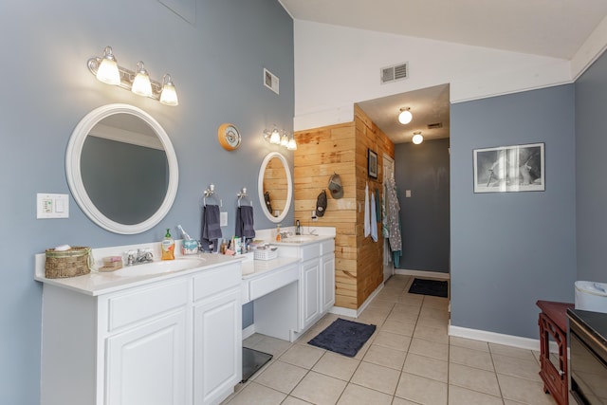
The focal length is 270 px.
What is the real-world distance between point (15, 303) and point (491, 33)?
3678mm

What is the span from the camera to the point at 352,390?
1.88 m

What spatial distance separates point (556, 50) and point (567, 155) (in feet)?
2.84

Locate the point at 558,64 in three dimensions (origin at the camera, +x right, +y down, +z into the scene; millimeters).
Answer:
(2185, -1188, 2305)

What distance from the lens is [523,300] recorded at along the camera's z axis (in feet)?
7.95

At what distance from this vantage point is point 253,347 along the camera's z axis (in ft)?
8.15

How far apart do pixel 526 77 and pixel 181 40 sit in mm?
2961

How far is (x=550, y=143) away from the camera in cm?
233

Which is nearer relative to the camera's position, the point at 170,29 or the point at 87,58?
the point at 87,58

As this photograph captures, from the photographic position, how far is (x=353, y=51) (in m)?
3.19

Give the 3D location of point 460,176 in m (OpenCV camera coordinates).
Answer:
(1.55, -0.25, 2.65)

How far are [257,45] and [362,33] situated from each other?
123 cm

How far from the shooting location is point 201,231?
2211mm

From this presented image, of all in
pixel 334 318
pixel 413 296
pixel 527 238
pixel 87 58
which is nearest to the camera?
pixel 87 58

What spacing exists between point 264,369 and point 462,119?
2.90m

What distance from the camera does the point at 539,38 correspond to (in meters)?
2.13

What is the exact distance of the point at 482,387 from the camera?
74.5 inches

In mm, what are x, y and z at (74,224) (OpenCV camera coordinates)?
(-1271, 121, 1490)

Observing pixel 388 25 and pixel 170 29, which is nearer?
pixel 170 29

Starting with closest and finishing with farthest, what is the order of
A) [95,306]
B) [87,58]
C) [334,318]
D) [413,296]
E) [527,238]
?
[95,306] → [87,58] → [527,238] → [334,318] → [413,296]

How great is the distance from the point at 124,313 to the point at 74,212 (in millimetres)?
709

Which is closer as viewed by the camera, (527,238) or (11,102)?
(11,102)

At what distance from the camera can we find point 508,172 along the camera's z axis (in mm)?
2453
